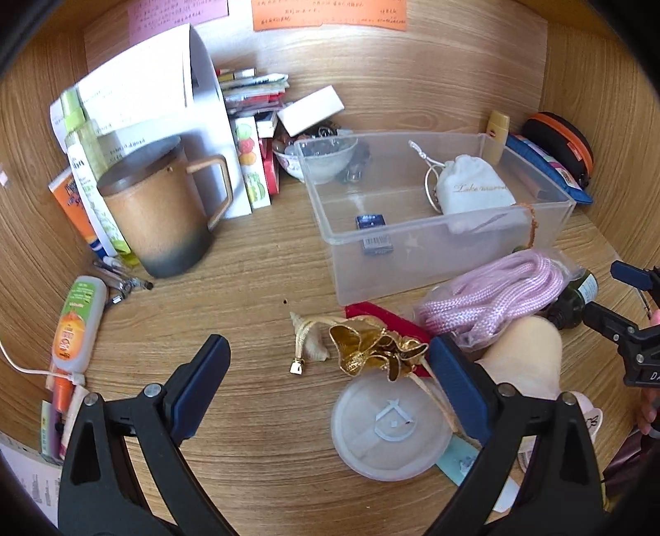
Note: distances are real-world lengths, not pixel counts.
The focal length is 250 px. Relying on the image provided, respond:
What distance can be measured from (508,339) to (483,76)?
429 millimetres

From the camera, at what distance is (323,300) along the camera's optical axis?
7.72 inches

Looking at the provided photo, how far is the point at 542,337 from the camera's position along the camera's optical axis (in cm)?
10.3

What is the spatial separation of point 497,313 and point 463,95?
0.387 metres

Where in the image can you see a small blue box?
[371, 222]

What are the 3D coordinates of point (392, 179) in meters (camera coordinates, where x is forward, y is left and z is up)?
(0.294, -0.078, 0.107)

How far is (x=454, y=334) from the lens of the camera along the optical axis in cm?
13.3

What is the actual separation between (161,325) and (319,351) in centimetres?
14.1

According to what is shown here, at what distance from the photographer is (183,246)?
0.202 metres

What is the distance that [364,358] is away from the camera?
0.105m

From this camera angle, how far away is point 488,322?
11.7 centimetres

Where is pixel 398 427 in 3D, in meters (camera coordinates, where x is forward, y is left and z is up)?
(0.104, -0.034, -0.080)

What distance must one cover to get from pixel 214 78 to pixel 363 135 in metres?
0.164

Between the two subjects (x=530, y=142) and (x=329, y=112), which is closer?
(x=329, y=112)

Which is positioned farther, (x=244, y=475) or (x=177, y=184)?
(x=177, y=184)

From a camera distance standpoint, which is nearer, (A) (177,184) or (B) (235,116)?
(A) (177,184)

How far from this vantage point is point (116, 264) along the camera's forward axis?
0.733ft

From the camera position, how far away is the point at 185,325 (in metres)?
0.181
